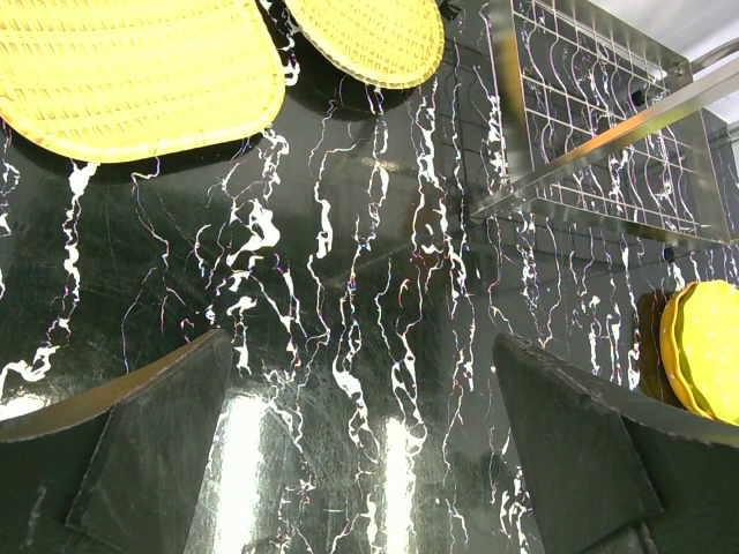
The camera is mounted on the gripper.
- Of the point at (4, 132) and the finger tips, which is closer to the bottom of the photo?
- The finger tips.
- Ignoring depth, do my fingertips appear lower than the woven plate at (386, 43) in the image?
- Yes.
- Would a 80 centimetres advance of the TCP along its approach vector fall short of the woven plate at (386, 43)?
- No.
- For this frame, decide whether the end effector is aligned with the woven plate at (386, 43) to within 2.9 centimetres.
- No.
